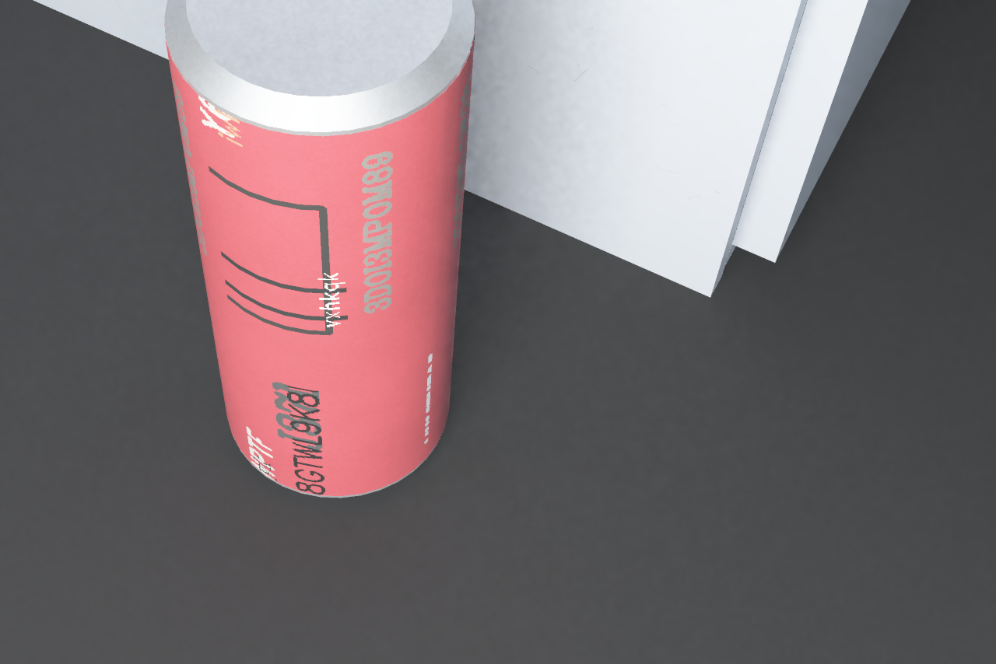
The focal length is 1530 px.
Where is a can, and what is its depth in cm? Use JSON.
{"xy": [328, 223], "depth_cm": 26.8}
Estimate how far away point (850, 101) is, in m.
0.395
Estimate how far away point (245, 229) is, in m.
0.275
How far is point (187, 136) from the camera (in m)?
0.269
